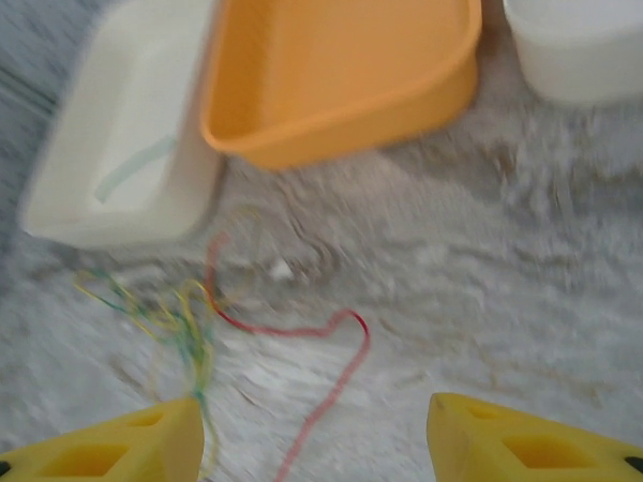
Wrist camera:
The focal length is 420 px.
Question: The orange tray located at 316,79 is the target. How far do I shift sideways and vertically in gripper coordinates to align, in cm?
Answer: 0.7 right, 5.5 up

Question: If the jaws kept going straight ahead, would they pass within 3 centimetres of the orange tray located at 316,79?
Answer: Nope

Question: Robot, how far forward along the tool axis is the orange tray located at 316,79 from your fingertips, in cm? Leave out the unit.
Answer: 39.7

